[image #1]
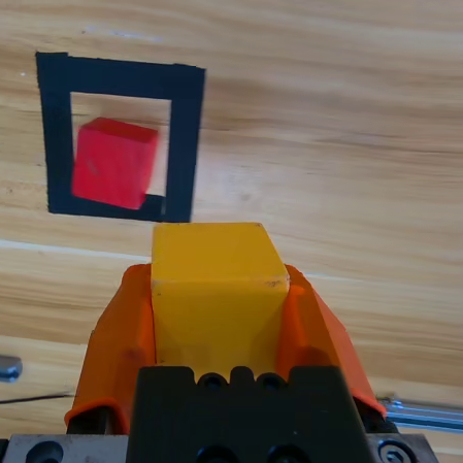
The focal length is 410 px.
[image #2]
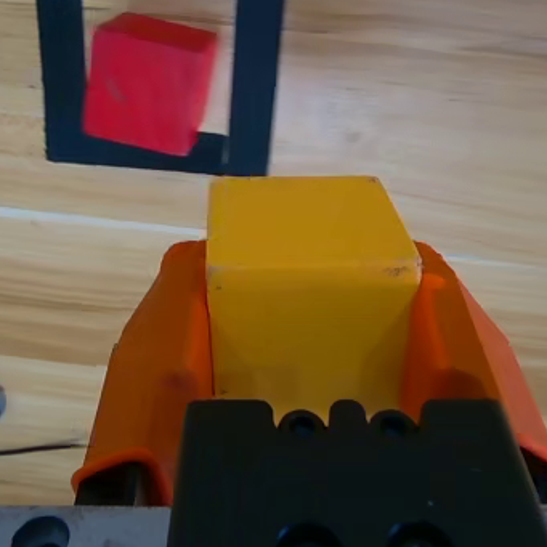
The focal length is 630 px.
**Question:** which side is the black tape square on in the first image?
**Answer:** left

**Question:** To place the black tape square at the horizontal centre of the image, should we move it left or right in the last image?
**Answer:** right

